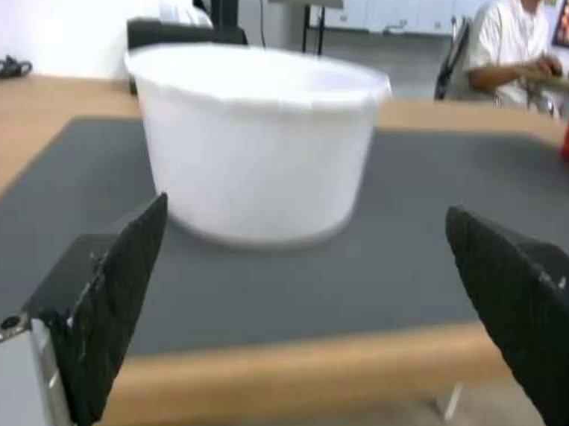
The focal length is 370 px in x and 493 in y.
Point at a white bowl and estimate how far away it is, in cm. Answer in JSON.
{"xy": [259, 132], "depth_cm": 25.2}
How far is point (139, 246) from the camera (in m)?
0.108
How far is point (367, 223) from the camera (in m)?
0.360
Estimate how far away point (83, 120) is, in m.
0.521
